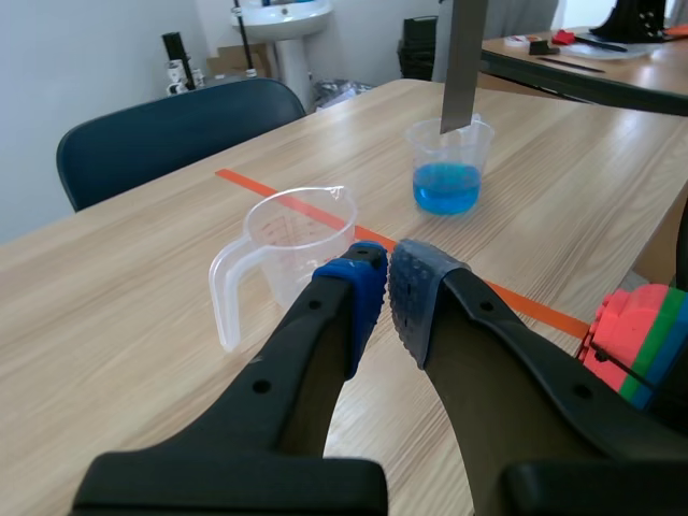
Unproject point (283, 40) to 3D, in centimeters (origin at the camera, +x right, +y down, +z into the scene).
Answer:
(-35.5, -124.5, 231.8)

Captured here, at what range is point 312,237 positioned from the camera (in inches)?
15.25

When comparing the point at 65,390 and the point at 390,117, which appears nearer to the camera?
the point at 65,390

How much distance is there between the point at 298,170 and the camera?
24.24 inches

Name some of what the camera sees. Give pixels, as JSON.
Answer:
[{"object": "empty beaker", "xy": [296, 231]}]

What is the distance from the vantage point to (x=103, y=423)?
0.987ft

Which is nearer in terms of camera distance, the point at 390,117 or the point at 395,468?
the point at 395,468

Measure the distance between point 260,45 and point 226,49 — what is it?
20.5cm

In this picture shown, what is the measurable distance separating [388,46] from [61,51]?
170.9 cm

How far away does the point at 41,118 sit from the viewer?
5.477 ft

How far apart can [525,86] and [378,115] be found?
44.6cm

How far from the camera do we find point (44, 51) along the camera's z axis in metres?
1.654

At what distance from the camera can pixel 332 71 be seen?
2606 millimetres

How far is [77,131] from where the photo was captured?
0.635 meters

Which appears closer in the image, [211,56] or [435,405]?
[435,405]

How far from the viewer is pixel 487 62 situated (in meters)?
1.074

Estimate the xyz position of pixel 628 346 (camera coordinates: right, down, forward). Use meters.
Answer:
(0.194, 0.056, 0.290)

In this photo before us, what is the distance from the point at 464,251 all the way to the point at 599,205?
0.591 feet
